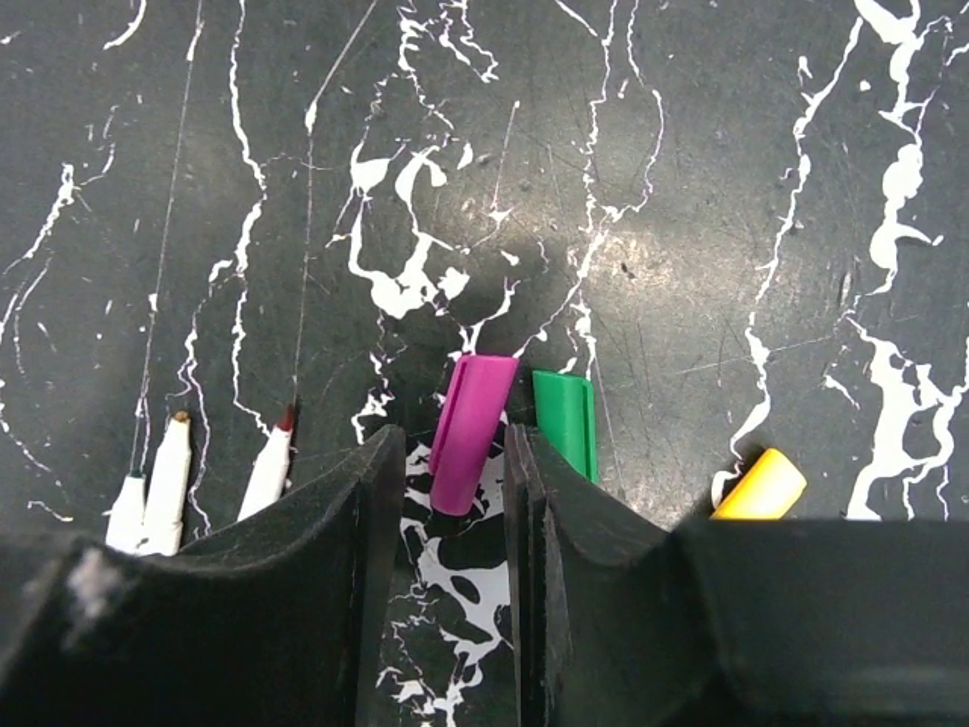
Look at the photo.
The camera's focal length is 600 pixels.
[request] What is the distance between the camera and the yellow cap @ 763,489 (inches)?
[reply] 5.6 inches
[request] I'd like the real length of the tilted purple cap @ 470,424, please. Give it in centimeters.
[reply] 4.1 centimeters
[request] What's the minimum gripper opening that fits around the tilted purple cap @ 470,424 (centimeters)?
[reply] 1.5 centimeters
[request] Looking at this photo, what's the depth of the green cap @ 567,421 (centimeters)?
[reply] 14.2 centimeters
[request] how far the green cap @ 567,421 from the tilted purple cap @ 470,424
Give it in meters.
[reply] 0.023 meters
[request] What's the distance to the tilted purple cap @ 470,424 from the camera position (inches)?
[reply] 5.7 inches
